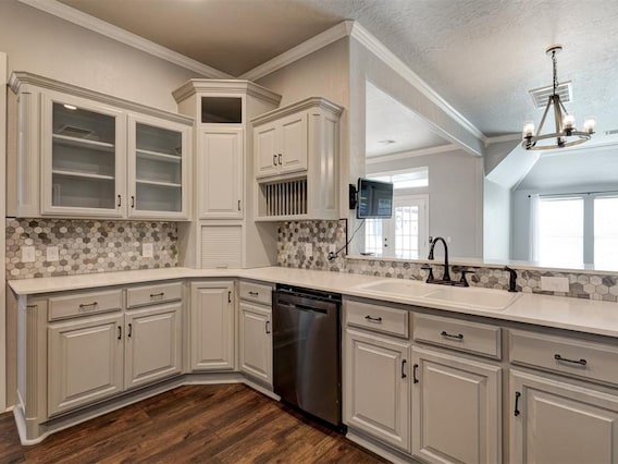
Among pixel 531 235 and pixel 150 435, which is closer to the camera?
pixel 150 435

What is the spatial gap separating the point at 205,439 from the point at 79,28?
319 cm

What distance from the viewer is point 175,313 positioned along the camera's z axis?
2.69m

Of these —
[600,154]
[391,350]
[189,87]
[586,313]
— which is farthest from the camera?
[600,154]

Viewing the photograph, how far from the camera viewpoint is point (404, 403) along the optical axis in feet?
5.78

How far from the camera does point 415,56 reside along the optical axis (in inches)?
126

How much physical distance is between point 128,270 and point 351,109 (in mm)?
2341

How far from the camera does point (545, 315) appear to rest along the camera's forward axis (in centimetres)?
140

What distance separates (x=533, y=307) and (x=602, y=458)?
0.59 metres

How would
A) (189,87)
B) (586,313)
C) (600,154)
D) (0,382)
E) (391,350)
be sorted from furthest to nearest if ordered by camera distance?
(600,154) > (189,87) > (0,382) > (391,350) > (586,313)

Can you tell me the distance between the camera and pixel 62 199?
2.52 meters

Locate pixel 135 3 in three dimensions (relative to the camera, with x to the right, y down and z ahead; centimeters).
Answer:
(-131, -173, 265)

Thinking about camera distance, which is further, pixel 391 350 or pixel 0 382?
pixel 0 382

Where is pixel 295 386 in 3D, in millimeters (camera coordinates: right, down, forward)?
(-88, 1039, 2308)

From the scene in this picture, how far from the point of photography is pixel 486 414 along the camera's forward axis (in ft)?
4.87

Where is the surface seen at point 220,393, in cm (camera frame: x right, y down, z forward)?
(-67, 124, 264)

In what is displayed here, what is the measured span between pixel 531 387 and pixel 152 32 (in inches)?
143

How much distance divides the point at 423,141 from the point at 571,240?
12.7 feet

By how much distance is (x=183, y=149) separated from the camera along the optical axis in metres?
3.08

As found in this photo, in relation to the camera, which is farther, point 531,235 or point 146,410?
point 531,235

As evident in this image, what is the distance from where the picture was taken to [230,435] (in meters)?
2.10

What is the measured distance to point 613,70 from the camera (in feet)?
11.1

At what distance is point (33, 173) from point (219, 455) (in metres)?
2.15
